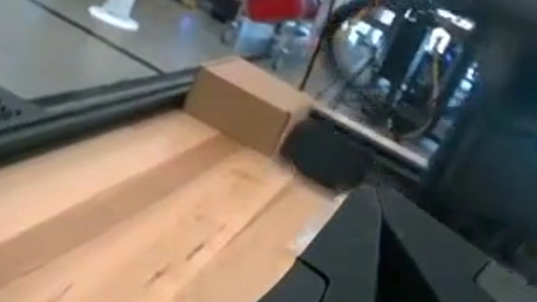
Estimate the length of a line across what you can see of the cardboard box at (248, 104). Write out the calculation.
Actual span ≈ 10.6 cm
Endpoints: (199, 76), (289, 128)
Span in pixels = √((289 − 199)² + (128 − 76)²) = 104 px
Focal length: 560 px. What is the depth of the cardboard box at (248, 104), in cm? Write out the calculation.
Distance = focal length × actual span / span in pixels = 560 × 10.6 / 104 = 57.1 cm
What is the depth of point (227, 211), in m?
0.428
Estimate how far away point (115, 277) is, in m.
0.307
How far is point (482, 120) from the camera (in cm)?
25.8
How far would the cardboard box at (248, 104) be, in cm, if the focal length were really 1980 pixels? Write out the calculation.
Distance = focal length × actual span / span in pixels = 1980 × 10.6 / 104 = 201.8 cm
